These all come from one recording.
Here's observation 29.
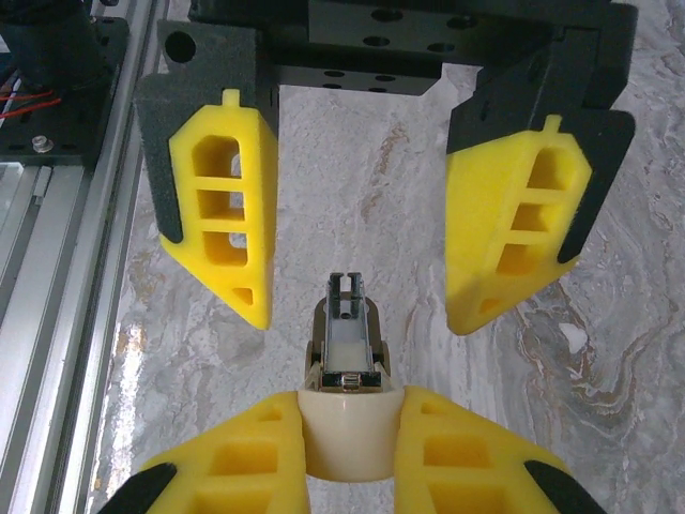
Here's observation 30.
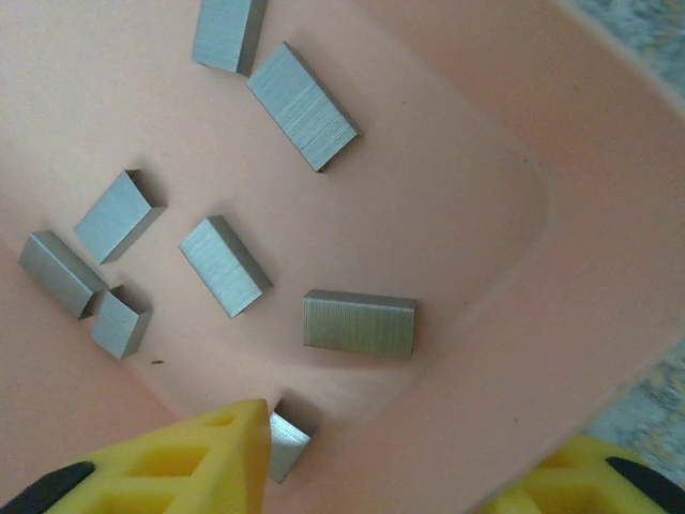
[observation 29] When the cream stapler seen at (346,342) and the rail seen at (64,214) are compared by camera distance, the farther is the rail.
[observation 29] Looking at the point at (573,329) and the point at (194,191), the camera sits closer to the point at (194,191).
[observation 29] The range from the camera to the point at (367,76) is 128 millimeters.
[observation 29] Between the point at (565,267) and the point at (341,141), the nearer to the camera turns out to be the point at (565,267).
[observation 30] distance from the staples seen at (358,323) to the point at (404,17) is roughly 63 millimeters
